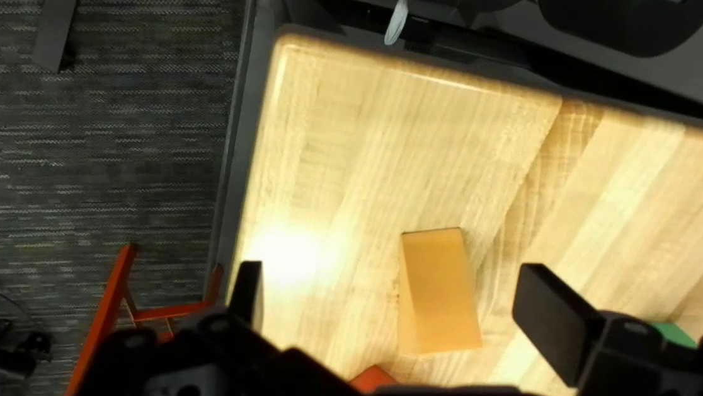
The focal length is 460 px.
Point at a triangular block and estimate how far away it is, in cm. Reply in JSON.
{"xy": [441, 290], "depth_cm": 27.8}
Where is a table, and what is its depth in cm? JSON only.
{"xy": [382, 157], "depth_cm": 26.4}
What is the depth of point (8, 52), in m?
1.05
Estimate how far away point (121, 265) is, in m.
1.31
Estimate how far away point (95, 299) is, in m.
1.47
